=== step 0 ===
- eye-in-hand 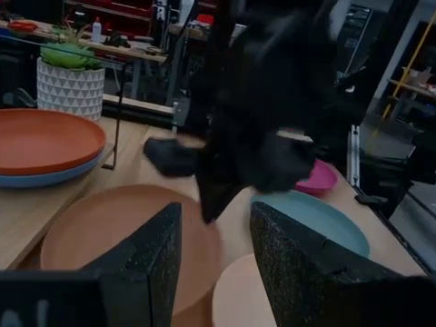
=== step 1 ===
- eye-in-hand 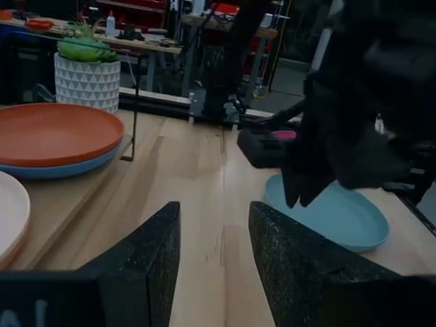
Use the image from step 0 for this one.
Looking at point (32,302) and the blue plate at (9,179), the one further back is the blue plate at (9,179).
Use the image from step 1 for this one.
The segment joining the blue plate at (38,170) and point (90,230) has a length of 0.091 metres.
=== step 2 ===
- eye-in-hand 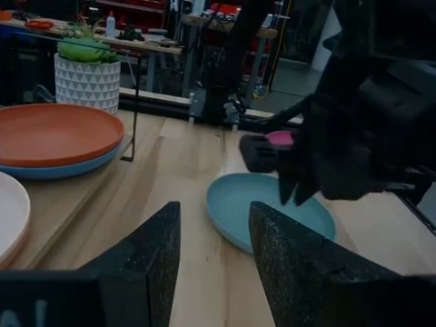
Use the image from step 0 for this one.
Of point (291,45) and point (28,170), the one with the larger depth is point (28,170).
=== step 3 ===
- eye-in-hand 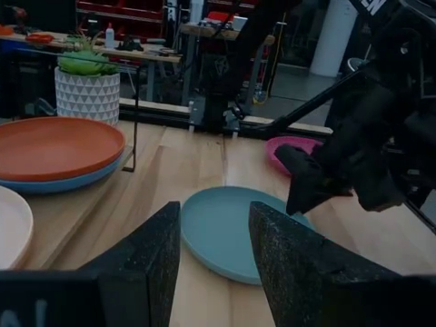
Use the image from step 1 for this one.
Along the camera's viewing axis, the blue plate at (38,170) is 0.319 metres out.
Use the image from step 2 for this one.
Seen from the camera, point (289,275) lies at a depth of 0.075 metres.
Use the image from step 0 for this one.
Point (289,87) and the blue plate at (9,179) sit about 0.308 metres from each other.
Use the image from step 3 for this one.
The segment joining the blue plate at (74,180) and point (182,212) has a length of 0.143 metres.
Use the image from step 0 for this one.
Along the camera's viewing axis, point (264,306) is 0.310 metres out.
